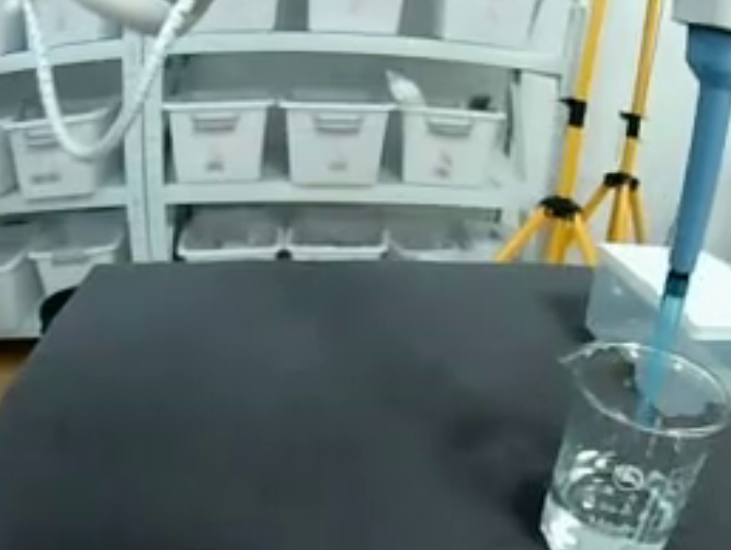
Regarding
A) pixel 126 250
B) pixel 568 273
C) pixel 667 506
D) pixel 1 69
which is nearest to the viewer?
pixel 667 506

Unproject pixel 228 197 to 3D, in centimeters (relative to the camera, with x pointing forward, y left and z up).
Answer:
(163.3, 38.2, 22.2)

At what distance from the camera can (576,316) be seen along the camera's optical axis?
17.43 inches

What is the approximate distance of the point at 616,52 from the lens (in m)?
1.992

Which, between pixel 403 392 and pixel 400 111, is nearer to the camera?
pixel 403 392

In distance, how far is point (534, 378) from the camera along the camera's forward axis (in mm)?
356

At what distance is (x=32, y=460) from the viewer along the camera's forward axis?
0.863 feet

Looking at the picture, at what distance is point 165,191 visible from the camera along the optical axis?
1.611m

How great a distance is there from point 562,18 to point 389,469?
69.65 inches

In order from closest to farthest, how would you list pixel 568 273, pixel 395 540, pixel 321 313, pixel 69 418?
pixel 395 540 → pixel 69 418 → pixel 321 313 → pixel 568 273

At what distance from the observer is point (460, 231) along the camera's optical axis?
204.8cm

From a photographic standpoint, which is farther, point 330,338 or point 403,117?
point 403,117

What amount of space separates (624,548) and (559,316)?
25.6 centimetres

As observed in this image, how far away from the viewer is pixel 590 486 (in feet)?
0.660

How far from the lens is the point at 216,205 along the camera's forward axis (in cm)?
184.5

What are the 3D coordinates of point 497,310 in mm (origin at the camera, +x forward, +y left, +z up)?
(445, -99, -26)

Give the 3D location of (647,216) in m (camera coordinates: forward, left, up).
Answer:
(2.270, -1.146, 0.269)

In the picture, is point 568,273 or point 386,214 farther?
point 386,214

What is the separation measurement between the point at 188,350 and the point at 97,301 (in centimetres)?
11.9

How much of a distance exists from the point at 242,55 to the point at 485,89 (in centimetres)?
81.2

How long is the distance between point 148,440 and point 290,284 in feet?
0.676

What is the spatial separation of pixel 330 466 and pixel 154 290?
0.249 m

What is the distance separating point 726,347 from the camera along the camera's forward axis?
304mm
